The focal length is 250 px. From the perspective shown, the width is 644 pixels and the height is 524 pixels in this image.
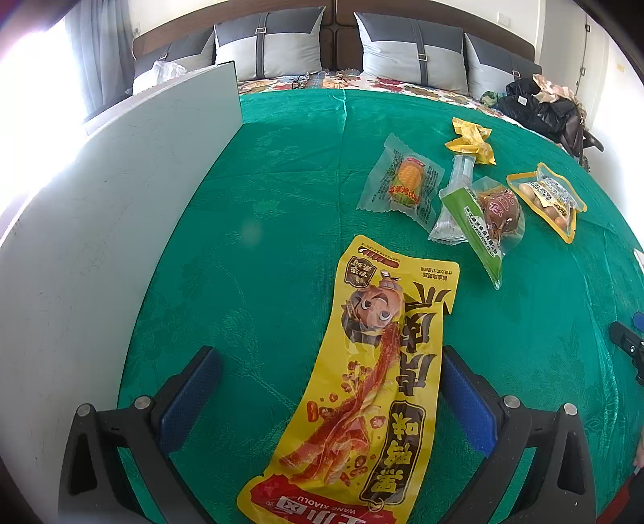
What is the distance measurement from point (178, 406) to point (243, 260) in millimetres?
96

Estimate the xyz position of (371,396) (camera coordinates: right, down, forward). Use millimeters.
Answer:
(18, 47, 88)

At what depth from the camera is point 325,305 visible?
5.07 inches

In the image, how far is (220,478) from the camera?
0.251 ft

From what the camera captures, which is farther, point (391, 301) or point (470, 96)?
point (470, 96)

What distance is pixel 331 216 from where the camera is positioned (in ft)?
0.552

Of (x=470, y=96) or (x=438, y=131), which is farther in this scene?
(x=470, y=96)

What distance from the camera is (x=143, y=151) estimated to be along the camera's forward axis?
0.114 m

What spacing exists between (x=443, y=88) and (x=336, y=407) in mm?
1361

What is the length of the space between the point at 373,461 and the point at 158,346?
12.2cm

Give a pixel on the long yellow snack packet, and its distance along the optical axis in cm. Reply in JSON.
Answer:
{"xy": [374, 379], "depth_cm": 9.3}

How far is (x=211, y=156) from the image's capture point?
213 millimetres

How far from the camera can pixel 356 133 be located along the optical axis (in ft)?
0.843

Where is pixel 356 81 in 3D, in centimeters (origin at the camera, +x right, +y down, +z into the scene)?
(12.4, -77.9, 75.9)

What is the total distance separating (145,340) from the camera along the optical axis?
114 millimetres

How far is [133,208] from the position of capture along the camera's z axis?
0.115 m

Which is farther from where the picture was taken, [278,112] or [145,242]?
[278,112]

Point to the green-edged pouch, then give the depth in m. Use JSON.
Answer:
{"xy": [478, 229], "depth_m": 0.131}

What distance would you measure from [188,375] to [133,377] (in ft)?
0.199
